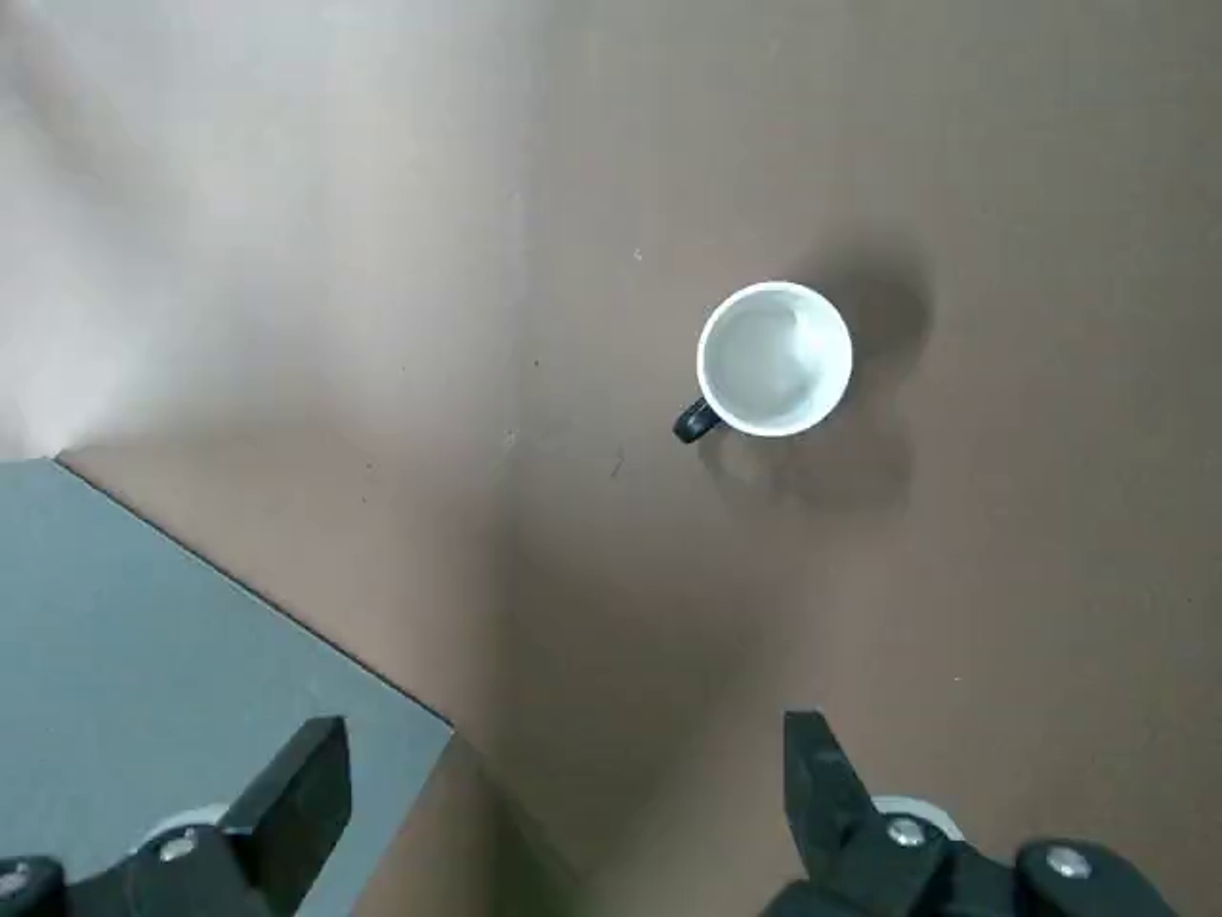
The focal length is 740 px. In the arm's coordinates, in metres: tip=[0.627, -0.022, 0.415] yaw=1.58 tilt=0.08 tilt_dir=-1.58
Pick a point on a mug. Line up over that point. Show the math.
Mug: pixel (776, 362)
Going straight down, the gripper lands at: (649, 472)
Error right in the picture ≈ 0.094 m
Error up in the picture ≈ 0.081 m
Picture right, in the arm's axes = (cos(yaw), sin(yaw)) = (cos(1.58), sin(1.58)) = (-0.009, 1.000)
Picture up, in the arm's axes = (-sin(yaw), cos(yaw)) = (-1.000, -0.009)
Move = error right × picture right + error up × picture up = 0.094 × (-0.009, 1.000) + 0.081 × (-1.000, -0.009) = (-0.082, 0.093) m
Goal = tip + move = (0.627, -0.022) + (-0.082, 0.093) = (0.545, 0.071) m
Length of the move = √((-0.082)² + 0.093²) = 0.124 m
Lined up to begin with (within 0.02 m)? 0.124 ≥ 0.02, so no
